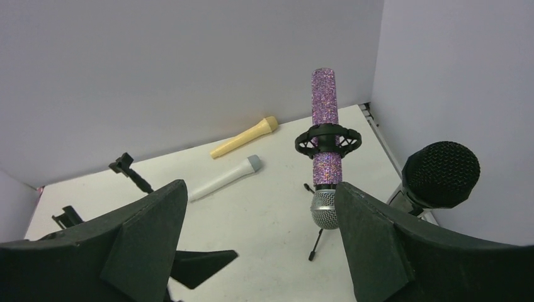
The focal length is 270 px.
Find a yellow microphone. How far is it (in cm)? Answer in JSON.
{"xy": [267, 125], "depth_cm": 85.1}
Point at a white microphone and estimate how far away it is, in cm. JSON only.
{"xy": [249, 166], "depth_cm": 77.2}
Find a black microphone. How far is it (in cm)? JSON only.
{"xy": [442, 167], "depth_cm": 19.2}
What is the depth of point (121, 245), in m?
0.080
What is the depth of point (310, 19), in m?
0.659
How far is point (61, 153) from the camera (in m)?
0.850
